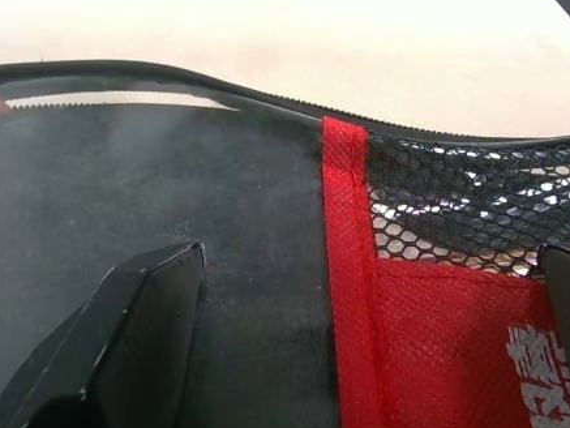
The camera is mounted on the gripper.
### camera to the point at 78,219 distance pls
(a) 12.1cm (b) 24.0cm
a

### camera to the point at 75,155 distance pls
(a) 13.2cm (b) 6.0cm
a

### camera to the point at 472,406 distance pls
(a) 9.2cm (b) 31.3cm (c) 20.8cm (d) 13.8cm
a

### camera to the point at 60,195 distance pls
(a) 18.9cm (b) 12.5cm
b

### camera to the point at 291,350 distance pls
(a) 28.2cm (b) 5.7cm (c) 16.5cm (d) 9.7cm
d

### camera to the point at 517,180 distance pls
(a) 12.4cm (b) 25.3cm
a

